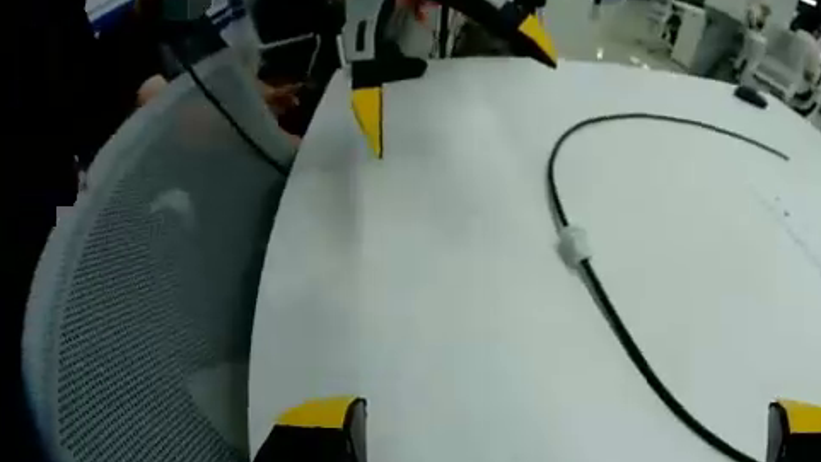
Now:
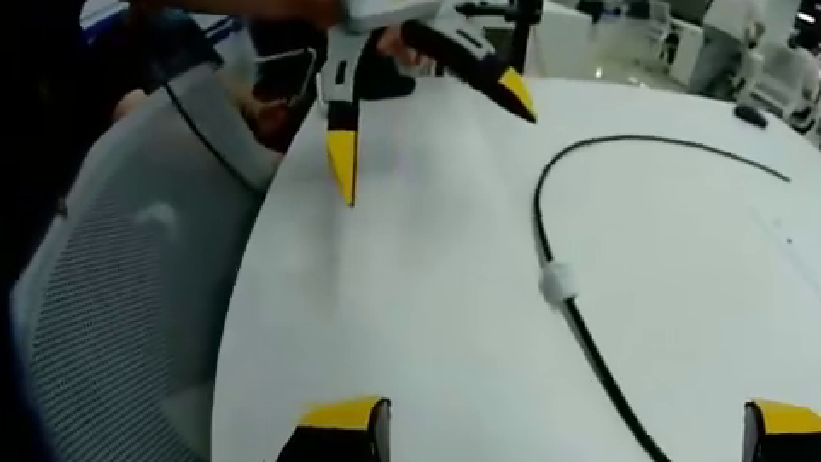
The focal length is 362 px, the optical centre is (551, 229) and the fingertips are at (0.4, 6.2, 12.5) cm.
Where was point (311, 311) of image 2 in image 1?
[335, 283]
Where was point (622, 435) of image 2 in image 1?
[638, 390]
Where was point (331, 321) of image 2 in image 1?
[354, 293]
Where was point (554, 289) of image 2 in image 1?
[570, 252]
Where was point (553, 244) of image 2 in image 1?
[568, 211]
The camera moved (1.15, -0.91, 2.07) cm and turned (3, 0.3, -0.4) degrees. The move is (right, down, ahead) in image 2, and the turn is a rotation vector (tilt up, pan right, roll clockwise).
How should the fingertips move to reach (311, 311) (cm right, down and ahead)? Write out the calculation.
Same point in image 1: (335, 283)
Lens distortion: too large to triangulate
Estimated depth ≈ 21.7 cm
Right of the camera ≈ -17.5 cm
Down from the camera ≈ 5.9 cm
Offset = (right, down, depth) - fingertips = (-17.5, 5.9, 21.7) - (0.4, 6.2, 12.5) = (-17.9, -0.3, 9.2) cm
Between the fingers? no
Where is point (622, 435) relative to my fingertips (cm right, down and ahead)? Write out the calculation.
Same point in image 1: (638, 390)
Lens distortion: too large to triangulate
Estimated depth ≈ 19.8 cm
Right of the camera ≈ 4.4 cm
Down from the camera ≈ 13.0 cm
Offset = (right, down, depth) - fingertips = (4.4, 13.0, 19.8) - (0.4, 6.2, 12.5) = (4.0, 6.8, 7.3) cm
Between the fingers? no
